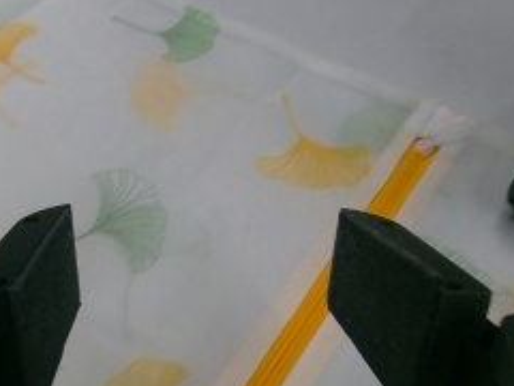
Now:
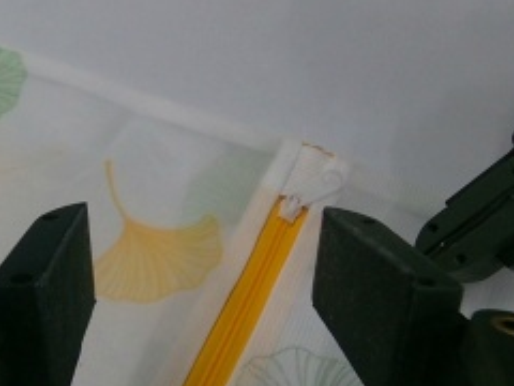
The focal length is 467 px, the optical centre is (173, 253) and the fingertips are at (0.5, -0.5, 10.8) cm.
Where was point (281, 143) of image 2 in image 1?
[421, 101]
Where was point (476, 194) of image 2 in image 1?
out of view
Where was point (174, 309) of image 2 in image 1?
[334, 198]
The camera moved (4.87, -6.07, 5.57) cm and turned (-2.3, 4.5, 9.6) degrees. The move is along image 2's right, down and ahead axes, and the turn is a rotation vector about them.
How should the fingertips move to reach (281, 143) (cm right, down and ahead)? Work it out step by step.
Match in image 1: (421, 101)
Lens distortion: small
Corrected for the turn = (421, 101) rotated by (2.3, -4.5, -9.6) degrees = (350, 50)
Shift in y = 50 - 143 = -93 px
Pixels from centre = 50 - 253 = -203 px
Depth = (focal length * move down - pixels from centre * move ahead) / shift = (467 * (-6.07) - (-203) * 5.57) / (-93) = (-2834.69 - (-1130.71)) / (-93) = -1703.98 / (-93) = 18.3 cm
Right of the camera = (x - centre x) * depth / focal length = (281 - 173) * 18.3 / 467 = 4.2 cm
Down from the camera = (y - centre y) * depth / focal length = (143 - 253) * 18.3 / 467 = -4.3 cm
From the fingertips = (right, down, depth) - fingertips = (4.2, -4.3, 18.3) - (0.5, -0.5, 10.8) = (3.7, -3.8, 7.5) cm
If I closed now, would that point be between the fingertips? no
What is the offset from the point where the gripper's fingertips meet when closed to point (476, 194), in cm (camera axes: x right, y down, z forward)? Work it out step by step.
Match in image 1: out of view, so can't triangulate
Estimated depth ≈ 14.1 cm
Right of the camera = (x - centre x) * depth / focal length = (476 - 173) * 14.1 / 467 = 9.1 cm
Down from the camera = (y - centre y) * depth / focal length = (194 - 253) * 14.1 / 467 = -1.8 cm
From the fingertips = (right, down, depth) - fingertips = (9.1, -1.8, 14.1) - (0.5, -0.5, 10.8) = (8.6, -1.3, 3.3) cm
If I closed now, would that point be between the fingertips? no
